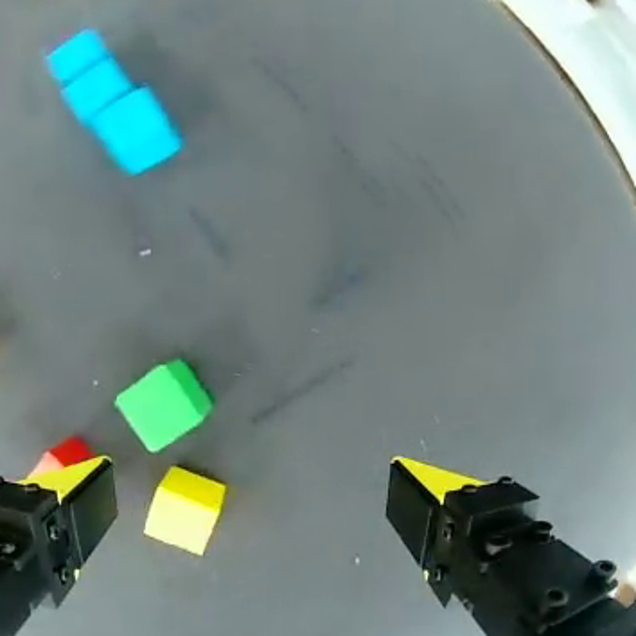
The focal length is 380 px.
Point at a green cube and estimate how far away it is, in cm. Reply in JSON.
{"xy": [167, 401], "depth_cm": 15.8}
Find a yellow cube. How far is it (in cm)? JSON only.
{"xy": [187, 503], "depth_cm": 15.8}
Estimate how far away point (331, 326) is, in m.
0.186
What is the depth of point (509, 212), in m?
0.180
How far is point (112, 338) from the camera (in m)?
0.189
